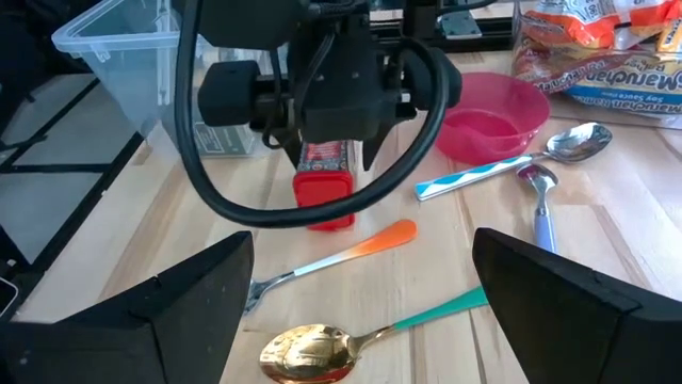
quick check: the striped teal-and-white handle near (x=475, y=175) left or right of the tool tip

right

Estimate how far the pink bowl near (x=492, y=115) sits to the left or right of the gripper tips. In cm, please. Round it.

right by 17 cm

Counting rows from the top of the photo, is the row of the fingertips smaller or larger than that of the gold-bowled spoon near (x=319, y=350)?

smaller

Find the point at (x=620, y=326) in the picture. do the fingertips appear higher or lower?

higher

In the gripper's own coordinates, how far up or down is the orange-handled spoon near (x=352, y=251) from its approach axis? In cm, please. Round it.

down by 10 cm

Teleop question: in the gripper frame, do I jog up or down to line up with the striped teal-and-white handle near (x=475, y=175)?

down

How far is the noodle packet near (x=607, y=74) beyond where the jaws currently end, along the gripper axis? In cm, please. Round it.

~29 cm

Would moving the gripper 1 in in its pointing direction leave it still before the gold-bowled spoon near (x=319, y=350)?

yep

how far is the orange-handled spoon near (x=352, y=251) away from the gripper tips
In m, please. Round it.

~0.19 m

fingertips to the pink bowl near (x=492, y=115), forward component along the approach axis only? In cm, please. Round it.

~31 cm

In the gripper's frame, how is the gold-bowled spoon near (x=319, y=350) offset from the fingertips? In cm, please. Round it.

left by 2 cm, down by 12 cm, forward by 8 cm

